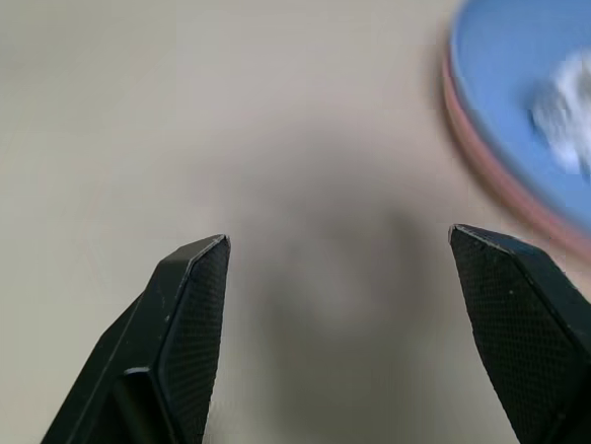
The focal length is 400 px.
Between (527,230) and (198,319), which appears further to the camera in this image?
(527,230)

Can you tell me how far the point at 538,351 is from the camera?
0.211 ft

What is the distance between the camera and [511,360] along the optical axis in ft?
0.23

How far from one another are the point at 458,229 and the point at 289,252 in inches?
2.81

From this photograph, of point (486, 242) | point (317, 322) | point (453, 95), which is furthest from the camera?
point (453, 95)

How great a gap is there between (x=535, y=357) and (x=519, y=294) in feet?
0.04

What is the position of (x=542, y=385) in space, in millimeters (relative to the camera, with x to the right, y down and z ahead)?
(40, 27, 64)

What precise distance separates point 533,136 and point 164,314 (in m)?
0.19

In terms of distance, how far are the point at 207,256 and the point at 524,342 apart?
0.06 metres

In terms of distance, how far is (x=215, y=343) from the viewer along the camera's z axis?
0.08m

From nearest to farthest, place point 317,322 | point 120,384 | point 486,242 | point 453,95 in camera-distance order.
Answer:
point 120,384 < point 486,242 < point 317,322 < point 453,95

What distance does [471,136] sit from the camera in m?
0.18

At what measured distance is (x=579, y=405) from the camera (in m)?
0.06

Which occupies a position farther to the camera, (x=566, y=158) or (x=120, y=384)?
(x=566, y=158)

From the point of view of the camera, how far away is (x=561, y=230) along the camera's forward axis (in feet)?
0.52

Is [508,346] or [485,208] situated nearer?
[508,346]

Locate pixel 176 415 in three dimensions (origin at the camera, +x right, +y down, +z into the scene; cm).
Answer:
(-1.9, 3.1, 6.3)

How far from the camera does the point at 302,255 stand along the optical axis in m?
0.15

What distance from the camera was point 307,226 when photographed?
16.2cm

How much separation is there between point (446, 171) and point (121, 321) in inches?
6.19

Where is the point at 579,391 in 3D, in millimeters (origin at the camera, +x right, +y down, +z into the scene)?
(42, 25, 57)

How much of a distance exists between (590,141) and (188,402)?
21.8cm

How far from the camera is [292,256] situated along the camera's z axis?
15.2 centimetres
